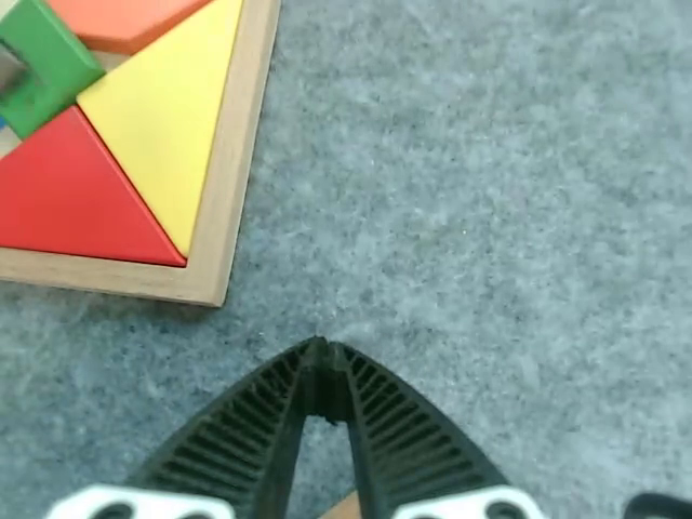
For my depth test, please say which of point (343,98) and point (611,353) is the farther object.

point (343,98)

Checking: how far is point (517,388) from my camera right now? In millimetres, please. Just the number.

136

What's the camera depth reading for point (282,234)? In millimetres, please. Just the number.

152

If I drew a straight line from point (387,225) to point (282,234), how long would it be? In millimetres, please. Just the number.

33

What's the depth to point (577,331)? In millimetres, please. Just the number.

138

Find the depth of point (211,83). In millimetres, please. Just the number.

156

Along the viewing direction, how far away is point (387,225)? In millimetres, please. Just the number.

149

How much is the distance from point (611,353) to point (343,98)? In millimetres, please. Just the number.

111

